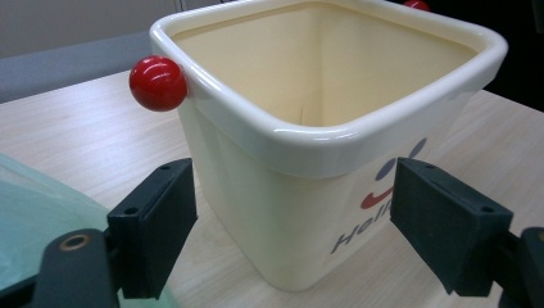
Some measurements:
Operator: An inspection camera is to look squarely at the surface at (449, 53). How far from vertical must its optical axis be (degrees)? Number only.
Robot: 80
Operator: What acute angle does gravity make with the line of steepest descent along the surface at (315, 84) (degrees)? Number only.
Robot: 10
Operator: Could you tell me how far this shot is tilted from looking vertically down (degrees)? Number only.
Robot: 47
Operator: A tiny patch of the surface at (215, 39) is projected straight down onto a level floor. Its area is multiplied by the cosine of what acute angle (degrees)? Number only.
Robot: 79
